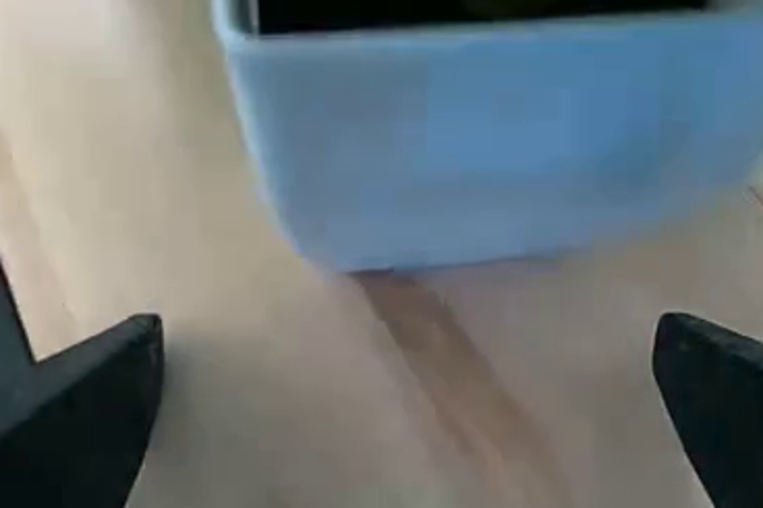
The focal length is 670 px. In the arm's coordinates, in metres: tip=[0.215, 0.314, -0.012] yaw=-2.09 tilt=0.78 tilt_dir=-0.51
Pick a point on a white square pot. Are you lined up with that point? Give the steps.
White square pot: pixel (477, 142)
Spot straight below the gripper: (421, 349)
Offset right in the image ≈ 0.004 m
Offset up in the image ≈ 0.016 m
Image right, in the arm's axes = (cos(yaw), sin(yaw)) = (cos(-2.09), sin(-2.09)) = (-0.496, -0.868)
Image up, in the arm's axes = (-sin(yaw), cos(yaw)) = (0.868, -0.496)
Move = offset right × image right + offset up × image up = 0.004 × (-0.496, -0.868) + 0.016 × (0.868, -0.496) = (0.012, -0.011) m
Goal = tip + move = (0.215, 0.314) + (0.012, -0.011) = (0.227, 0.303) m
Distance to move = √(0.012² + (-0.011)²) = 0.016 m
Lined up (within 0.02 m)? 0.016 < 0.02, so yes
